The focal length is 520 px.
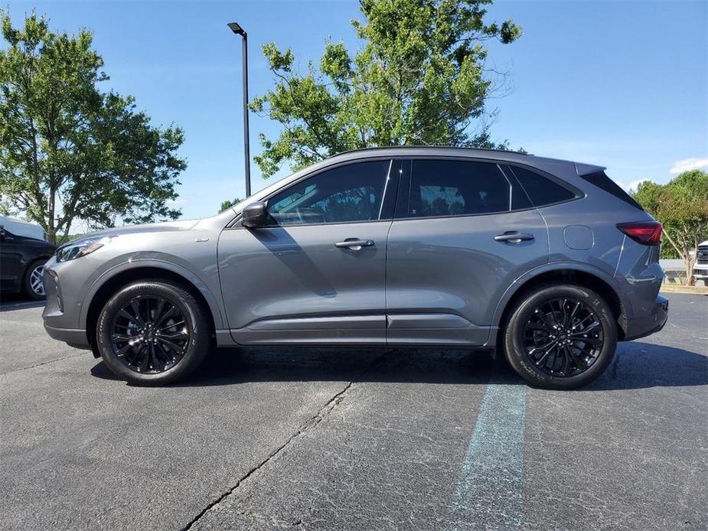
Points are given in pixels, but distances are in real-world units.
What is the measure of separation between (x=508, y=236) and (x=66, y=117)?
64.4 feet

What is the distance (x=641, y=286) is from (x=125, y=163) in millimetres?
20547

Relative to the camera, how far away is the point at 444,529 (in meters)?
2.05

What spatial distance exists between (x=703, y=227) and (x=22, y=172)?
26176 millimetres

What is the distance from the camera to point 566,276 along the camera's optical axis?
3844 millimetres

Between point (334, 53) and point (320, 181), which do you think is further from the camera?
point (334, 53)

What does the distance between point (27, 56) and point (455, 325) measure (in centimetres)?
2002

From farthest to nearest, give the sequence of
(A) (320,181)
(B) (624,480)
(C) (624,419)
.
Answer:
(A) (320,181), (C) (624,419), (B) (624,480)

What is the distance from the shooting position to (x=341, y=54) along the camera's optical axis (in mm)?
14266

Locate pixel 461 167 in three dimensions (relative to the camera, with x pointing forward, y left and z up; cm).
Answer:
(398, -83, 76)

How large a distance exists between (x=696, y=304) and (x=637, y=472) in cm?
997

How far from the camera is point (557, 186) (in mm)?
3912

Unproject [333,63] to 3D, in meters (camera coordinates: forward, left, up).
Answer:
(14.19, 0.57, 5.58)

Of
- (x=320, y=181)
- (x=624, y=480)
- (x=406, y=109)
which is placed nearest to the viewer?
(x=624, y=480)

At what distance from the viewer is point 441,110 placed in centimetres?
1357

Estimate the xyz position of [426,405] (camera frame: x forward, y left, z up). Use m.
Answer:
(3.50, -0.49, -0.95)

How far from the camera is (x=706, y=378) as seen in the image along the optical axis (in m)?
4.32

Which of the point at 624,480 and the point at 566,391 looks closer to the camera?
the point at 624,480

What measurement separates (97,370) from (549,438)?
3.62 m

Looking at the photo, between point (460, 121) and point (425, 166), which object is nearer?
point (425, 166)

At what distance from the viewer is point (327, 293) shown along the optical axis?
3791 mm

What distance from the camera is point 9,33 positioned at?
17766mm

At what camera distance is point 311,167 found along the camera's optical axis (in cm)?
400
